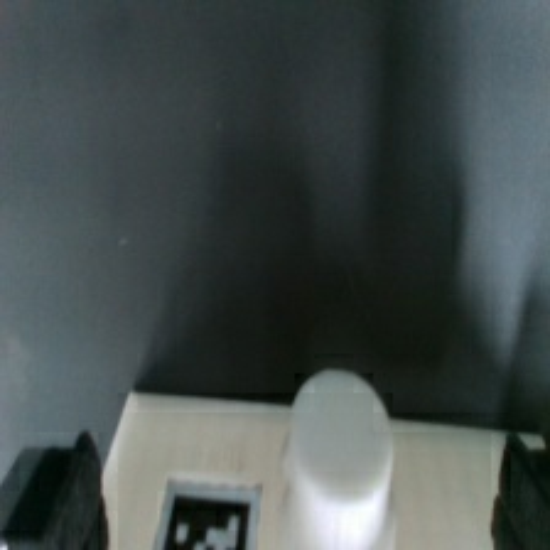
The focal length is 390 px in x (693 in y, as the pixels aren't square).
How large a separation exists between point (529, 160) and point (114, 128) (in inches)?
3.83

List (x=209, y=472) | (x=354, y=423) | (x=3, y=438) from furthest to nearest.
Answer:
(x=3, y=438) → (x=209, y=472) → (x=354, y=423)

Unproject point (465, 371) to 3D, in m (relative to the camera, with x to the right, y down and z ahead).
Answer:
(0.051, 0.016, 0.107)

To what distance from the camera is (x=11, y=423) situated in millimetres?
128

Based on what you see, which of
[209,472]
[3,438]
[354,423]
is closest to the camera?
[354,423]

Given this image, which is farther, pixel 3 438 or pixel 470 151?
pixel 3 438

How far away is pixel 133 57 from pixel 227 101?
0.022 m

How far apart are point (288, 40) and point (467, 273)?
55mm

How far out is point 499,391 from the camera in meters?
0.108

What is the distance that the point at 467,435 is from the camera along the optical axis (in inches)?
4.36

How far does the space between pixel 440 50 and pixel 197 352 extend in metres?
0.076

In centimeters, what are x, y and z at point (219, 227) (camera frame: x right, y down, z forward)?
(-1.5, -0.6, 10.0)

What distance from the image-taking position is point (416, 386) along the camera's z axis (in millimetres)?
109

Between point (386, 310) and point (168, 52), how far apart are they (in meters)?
0.065

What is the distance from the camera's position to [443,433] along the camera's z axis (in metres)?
0.111

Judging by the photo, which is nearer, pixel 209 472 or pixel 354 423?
pixel 354 423

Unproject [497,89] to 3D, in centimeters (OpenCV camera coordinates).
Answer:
(4.8, -2.2, 8.5)

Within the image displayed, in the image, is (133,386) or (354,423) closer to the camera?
(354,423)

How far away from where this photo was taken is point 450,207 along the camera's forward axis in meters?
0.093

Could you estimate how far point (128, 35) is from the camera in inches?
3.45

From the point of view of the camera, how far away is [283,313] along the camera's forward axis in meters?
0.106

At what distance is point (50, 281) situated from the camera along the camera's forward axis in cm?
10.9
